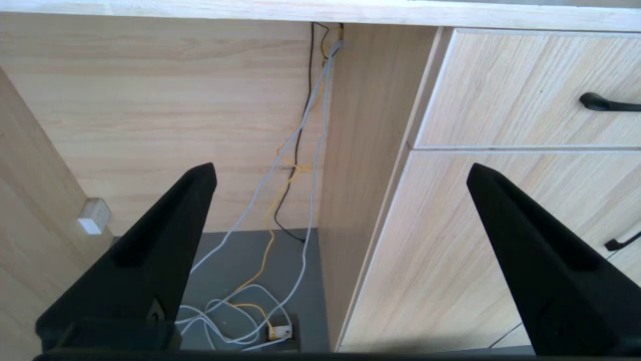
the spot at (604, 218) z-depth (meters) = 0.529
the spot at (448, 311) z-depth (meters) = 0.677
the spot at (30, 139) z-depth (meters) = 0.777
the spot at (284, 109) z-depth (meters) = 0.827
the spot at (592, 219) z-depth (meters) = 0.528
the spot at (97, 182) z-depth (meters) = 0.967
